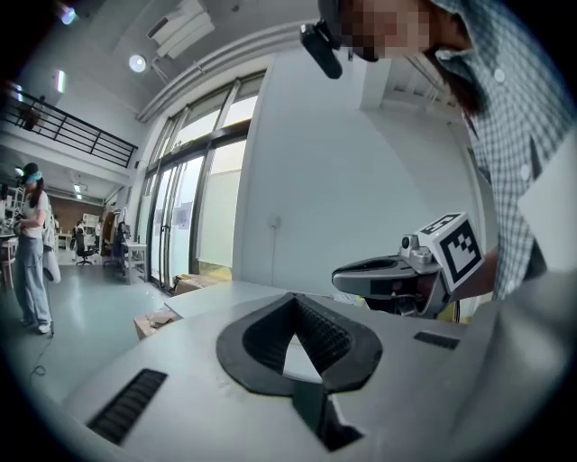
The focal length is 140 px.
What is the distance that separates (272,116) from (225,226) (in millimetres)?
1353

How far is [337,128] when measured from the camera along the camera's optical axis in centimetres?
99.7

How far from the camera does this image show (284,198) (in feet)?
3.47

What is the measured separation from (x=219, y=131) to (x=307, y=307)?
2.46 meters

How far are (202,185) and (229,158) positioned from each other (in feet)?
1.79

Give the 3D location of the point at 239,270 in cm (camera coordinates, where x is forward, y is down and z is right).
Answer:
(108.4, 33.6, -43.2)

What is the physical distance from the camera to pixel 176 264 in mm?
1740

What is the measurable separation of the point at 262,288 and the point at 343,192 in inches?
35.59

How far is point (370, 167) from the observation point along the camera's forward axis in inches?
35.72

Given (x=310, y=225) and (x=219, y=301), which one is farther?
(x=310, y=225)

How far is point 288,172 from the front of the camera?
3.509ft

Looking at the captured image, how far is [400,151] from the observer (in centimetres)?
85.0

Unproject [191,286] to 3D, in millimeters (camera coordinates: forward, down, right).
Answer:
(888, 441, -778)

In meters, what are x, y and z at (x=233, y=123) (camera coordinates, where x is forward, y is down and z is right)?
(1.719, -1.686, -0.904)

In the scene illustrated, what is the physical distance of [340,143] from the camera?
3.216ft

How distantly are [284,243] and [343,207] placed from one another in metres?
0.51

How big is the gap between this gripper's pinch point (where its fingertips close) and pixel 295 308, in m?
0.01

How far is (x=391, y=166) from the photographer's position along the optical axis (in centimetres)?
86.6

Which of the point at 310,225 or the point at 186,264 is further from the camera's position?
the point at 186,264

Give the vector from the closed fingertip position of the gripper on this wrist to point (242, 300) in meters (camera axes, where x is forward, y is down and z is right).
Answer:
(0.551, 0.326, -0.269)

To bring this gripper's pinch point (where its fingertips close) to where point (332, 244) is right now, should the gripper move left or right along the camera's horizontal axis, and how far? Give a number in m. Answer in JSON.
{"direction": "right", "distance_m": 0.286}

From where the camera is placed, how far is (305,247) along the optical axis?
3.227ft

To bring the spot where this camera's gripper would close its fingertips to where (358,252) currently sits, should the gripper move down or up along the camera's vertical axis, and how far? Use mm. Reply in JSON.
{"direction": "down", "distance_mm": 99}

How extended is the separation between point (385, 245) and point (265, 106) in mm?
1850

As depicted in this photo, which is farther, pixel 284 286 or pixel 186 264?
pixel 186 264

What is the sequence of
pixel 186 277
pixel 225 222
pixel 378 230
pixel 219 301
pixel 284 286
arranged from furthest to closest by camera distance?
pixel 225 222
pixel 186 277
pixel 284 286
pixel 378 230
pixel 219 301

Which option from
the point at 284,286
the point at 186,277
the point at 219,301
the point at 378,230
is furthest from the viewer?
the point at 186,277
